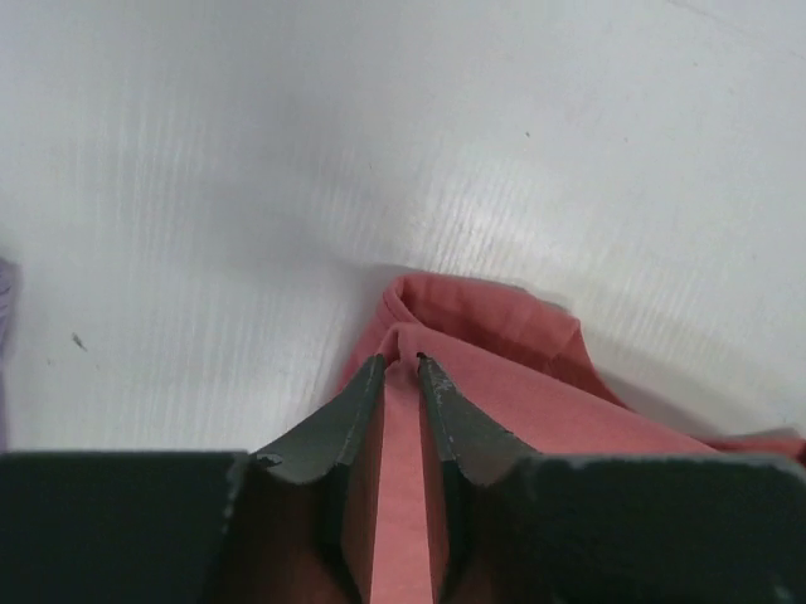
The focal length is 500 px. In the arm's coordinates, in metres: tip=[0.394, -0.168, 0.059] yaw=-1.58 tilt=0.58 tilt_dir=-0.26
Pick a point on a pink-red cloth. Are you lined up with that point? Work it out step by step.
Pink-red cloth: at (491, 321)
Where the gripper would land: (373, 316)
Offset right in the image ≈ 0.047 m
Offset up in the image ≈ -0.005 m
Image right, in the arm's axes = (cos(yaw), sin(yaw)) = (cos(-1.58), sin(-1.58)) = (-0.009, -1.000)
Image up, in the arm's axes = (-sin(yaw), cos(yaw)) = (1.000, -0.009)
Move = offset right · image right + offset up · image up = 0.047 · (-0.009, -1.000) + (-0.005) · (1.000, -0.009) = (-0.005, -0.047) m
Goal = tip + move = (0.394, -0.168) + (-0.005, -0.047) = (0.389, -0.215) m
Length of the move = √((-0.005)² + (-0.047)²) = 0.047 m
Lined up (within 0.02 m)? 0.047 ≥ 0.02, so no
